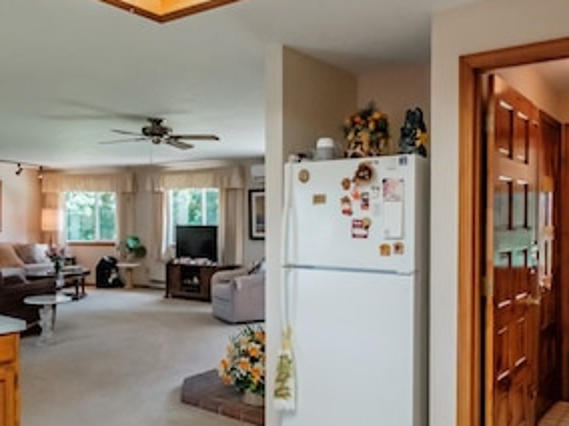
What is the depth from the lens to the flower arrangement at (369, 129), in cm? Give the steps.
Edge pixels: (372, 101), (371, 156)
Actual size parallel to the image plane ~ 28.7 cm
Size in the image = sqrt((372 - 371)**2 + (156 - 101)**2) = 55 px
Focal length ~ 540 px
Depth = focal length * actual size / size in the image = 540 * 28.7 / 55 = 281.8 cm
